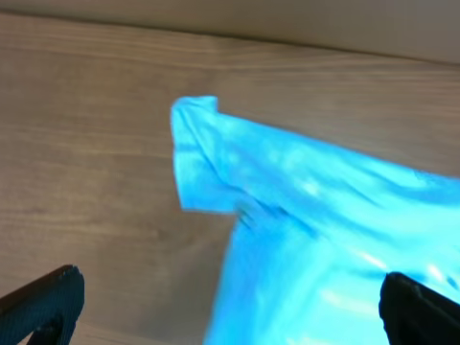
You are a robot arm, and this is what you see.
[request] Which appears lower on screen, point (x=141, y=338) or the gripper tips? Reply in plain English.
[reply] Point (x=141, y=338) is lower in the photo.
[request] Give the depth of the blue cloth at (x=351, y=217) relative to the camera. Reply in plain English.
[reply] It's 359 millimetres away.
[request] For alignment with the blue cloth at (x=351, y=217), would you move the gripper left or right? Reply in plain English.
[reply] Pretty sure it's right.
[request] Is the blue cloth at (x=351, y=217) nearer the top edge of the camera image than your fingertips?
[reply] Yes.
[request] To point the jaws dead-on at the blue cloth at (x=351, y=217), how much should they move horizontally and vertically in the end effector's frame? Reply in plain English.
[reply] Move 136 millimetres right and 131 millimetres down.
